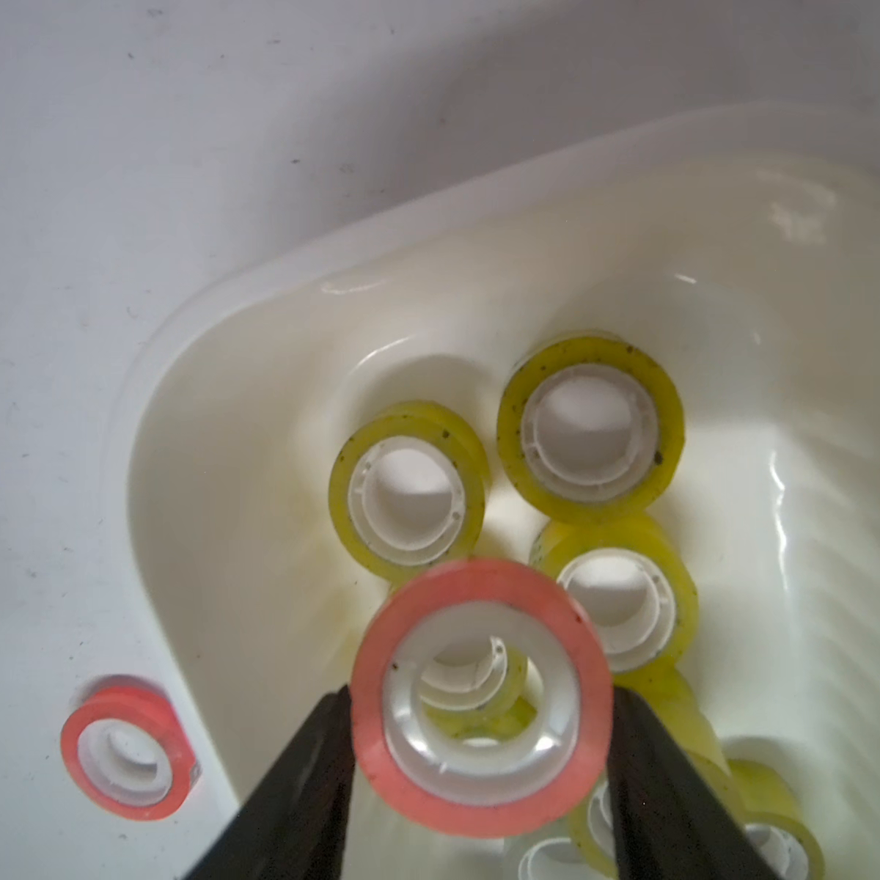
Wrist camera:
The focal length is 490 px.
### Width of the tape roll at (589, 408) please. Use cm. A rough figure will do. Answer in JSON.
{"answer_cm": 5}

